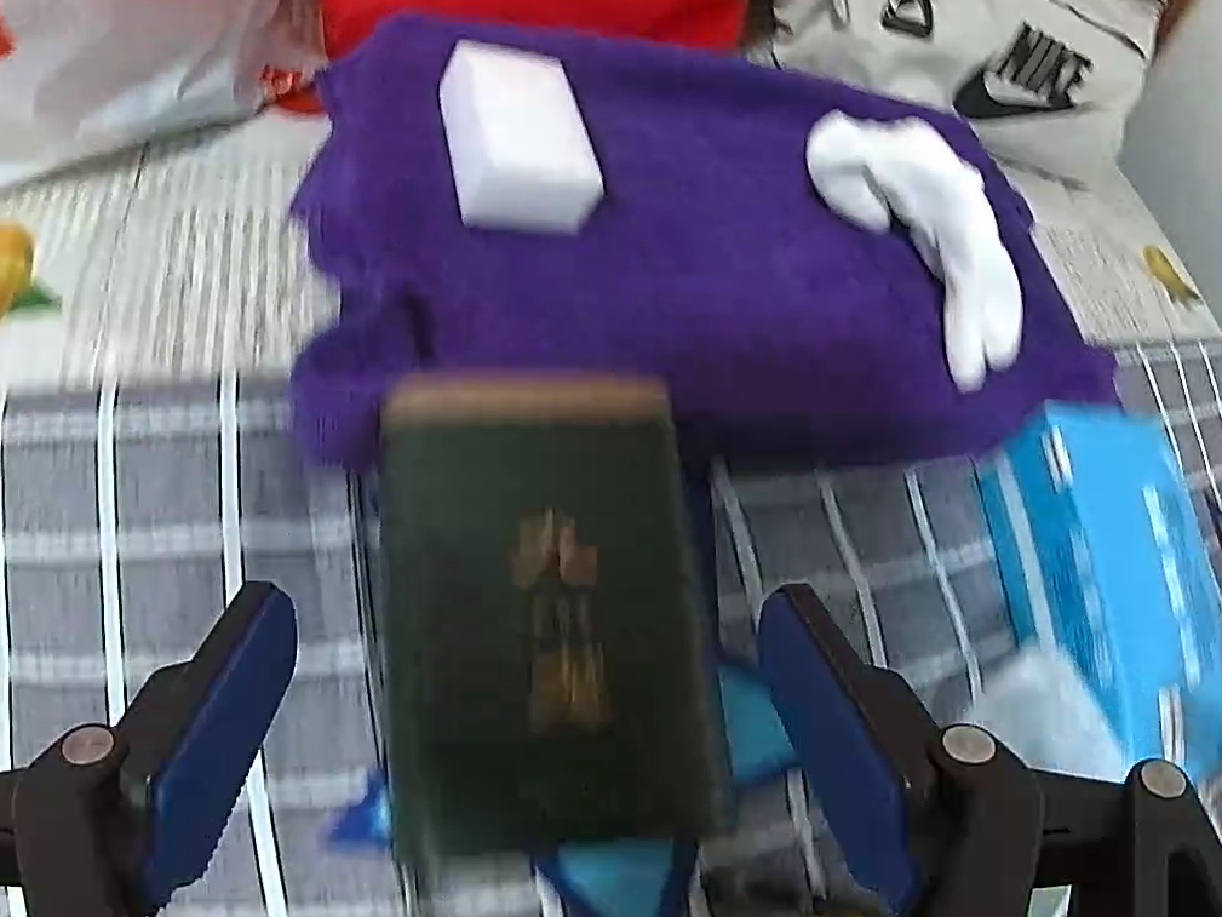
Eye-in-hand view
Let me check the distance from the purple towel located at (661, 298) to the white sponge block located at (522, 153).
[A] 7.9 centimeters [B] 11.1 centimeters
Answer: [A] 7.9 centimeters
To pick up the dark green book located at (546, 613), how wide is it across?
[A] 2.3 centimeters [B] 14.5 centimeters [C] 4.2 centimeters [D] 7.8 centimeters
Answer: [D] 7.8 centimeters
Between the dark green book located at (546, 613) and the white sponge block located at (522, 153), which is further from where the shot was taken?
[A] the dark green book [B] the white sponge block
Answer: [B] the white sponge block
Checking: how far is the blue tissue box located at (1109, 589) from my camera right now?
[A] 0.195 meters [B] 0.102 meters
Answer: [A] 0.195 meters
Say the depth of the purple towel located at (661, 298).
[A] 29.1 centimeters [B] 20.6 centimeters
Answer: [A] 29.1 centimeters
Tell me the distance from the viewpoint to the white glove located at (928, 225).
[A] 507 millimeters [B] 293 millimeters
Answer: [B] 293 millimeters
